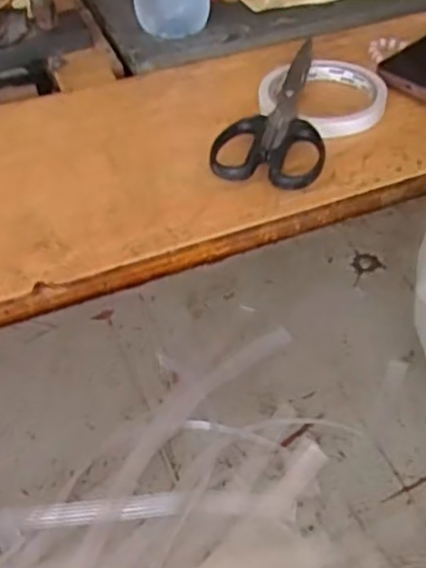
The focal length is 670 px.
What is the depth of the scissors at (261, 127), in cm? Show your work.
Edges: (312, 55), (209, 167)
Physical size across the line of sight ≈ 11.2 cm
Size in pixels = √((312 - 209)² + (167 - 55)²) = 152 px
Distance = focal length · physical size / size in pixels = 670 · 11.2 / 152 = 49.4 cm
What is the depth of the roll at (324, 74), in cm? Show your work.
Edges: (260, 80), (384, 112)
Physical size across the line of sight ≈ 9.6 cm
Size in pixels = √((384 - 260)² + (112 - 80)²) = 128 px
Distance = focal length · physical size / size in pixels = 670 · 9.6 / 128 = 50.2 cm
